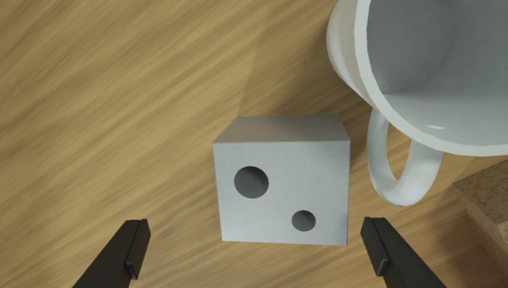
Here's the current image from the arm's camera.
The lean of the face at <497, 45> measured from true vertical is 0°.
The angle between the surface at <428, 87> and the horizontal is 90°.
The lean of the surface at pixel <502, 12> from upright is 0°.
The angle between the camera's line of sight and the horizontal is 71°.
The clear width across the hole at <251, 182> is 1.8 cm.
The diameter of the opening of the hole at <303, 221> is 1.2 cm.
